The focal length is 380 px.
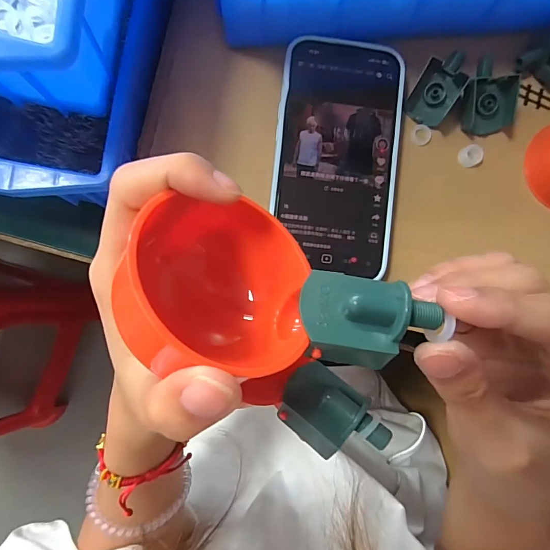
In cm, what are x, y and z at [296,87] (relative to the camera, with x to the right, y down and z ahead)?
(1.3, -11.5, 23.4)

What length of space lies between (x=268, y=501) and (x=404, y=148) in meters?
0.275

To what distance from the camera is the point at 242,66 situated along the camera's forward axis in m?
0.245

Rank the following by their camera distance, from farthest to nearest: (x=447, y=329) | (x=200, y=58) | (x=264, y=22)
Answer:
(x=200, y=58) → (x=264, y=22) → (x=447, y=329)

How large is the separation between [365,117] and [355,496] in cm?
24.4

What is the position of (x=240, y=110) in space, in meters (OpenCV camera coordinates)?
(-0.022, -0.105, 0.244)

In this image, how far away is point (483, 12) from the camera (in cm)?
23.1

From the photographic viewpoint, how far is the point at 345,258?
0.233 meters

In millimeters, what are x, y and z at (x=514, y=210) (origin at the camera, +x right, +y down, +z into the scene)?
(159, -43, 252)

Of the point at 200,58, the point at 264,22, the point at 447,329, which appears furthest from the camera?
the point at 200,58

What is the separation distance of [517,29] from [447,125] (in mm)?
76

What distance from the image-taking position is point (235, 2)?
8.18 inches

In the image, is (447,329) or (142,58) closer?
(447,329)

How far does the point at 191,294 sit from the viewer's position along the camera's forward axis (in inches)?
4.94

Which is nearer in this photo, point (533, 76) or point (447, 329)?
point (447, 329)

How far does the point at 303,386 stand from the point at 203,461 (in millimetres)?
247

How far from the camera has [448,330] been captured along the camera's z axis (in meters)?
0.122

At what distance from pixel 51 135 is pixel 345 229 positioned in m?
0.194

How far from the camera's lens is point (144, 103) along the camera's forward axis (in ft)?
0.793

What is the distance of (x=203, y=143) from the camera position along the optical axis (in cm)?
24.0

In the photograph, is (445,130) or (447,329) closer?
(447,329)

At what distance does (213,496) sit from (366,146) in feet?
1.014

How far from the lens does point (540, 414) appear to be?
134 millimetres
